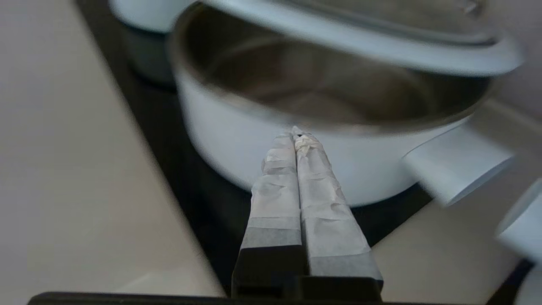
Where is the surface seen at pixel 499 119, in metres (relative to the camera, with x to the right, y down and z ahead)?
(0.324, -0.048, 0.384)

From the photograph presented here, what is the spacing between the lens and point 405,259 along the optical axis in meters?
0.235

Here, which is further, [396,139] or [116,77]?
[116,77]

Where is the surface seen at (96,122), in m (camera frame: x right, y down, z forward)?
(-0.219, -0.039, 0.335)

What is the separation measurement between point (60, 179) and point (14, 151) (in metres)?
0.076

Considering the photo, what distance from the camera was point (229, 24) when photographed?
36.3 cm

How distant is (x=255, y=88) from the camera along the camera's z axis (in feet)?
1.314

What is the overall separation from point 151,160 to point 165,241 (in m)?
0.099

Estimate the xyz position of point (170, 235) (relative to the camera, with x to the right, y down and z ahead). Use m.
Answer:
(-0.093, 0.075, 0.247)

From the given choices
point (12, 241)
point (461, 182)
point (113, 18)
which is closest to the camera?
point (461, 182)

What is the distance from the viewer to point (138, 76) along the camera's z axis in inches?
15.92

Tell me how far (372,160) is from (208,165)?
17.2 centimetres

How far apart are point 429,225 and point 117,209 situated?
29.9cm

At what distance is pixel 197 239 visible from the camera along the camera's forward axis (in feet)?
0.789

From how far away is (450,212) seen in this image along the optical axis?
268mm

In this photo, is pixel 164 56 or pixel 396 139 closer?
pixel 396 139

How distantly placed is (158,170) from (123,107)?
0.415ft

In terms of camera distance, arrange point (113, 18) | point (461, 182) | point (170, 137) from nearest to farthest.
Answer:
point (461, 182), point (170, 137), point (113, 18)

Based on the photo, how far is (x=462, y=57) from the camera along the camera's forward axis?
16.5 cm

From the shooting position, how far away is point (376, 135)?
0.193 m

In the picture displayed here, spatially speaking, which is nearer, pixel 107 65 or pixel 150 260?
pixel 150 260

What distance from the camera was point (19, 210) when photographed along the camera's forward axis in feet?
0.818

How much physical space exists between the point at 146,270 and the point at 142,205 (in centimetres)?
6.5
